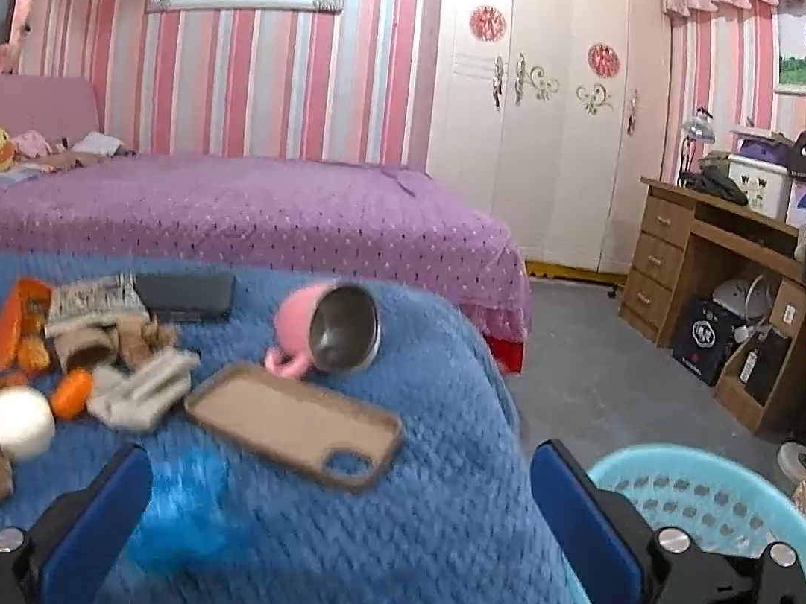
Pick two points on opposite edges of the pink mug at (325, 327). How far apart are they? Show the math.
Real size ~ 9.2 cm
Edge pixels: (276, 335), (379, 320)
Size in pixels = sqrt((379 - 276)**2 + (335 - 320)**2) = 104 px
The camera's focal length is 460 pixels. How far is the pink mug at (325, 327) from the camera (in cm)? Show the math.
Depth = focal length * real size / size in pixels = 460 * 9.2 / 104 = 40.7 cm
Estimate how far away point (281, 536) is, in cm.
22.5
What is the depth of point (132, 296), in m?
0.394
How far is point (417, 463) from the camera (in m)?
0.295
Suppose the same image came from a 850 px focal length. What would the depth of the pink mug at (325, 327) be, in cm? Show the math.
Depth = focal length * real size / size in pixels = 850 * 9.2 / 104 = 75.2 cm
